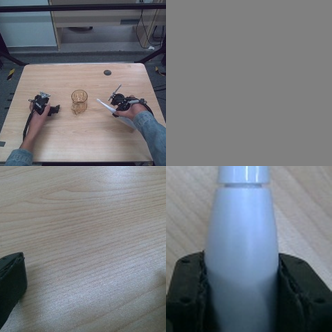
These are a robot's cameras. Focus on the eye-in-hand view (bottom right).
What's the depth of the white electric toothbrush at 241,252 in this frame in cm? approx. 8.7 centimeters
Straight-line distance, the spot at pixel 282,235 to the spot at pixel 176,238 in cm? approx. 5.0 centimeters
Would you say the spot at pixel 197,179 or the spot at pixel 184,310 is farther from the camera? the spot at pixel 197,179
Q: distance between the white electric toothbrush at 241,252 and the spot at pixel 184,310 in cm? approx. 2.4 centimeters
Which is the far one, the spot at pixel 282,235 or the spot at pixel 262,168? the spot at pixel 282,235
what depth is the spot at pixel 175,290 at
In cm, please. approx. 7.8 centimeters
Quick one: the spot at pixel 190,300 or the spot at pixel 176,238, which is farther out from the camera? the spot at pixel 176,238
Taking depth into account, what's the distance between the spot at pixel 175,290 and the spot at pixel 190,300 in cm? approx. 0.6 centimeters
